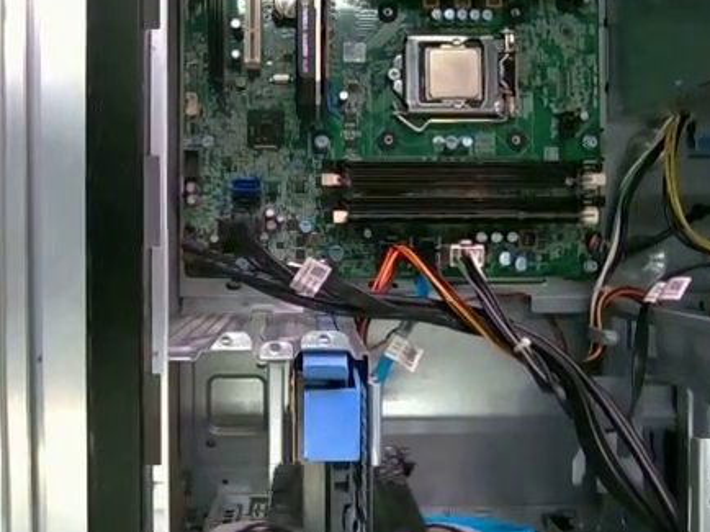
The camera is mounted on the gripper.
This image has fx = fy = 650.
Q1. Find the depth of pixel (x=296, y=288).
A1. Around 0.312 m.

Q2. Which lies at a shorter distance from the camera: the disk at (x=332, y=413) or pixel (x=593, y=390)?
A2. The disk at (x=332, y=413).

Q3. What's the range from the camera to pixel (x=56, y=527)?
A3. Around 0.385 m.

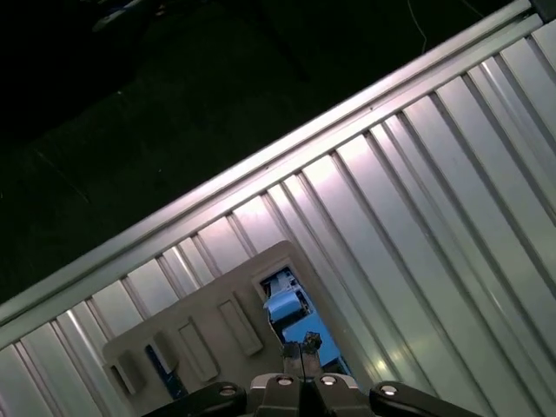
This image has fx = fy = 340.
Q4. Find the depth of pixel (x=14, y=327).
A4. Around 0.327 m.

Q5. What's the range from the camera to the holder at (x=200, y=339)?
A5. Around 0.314 m.

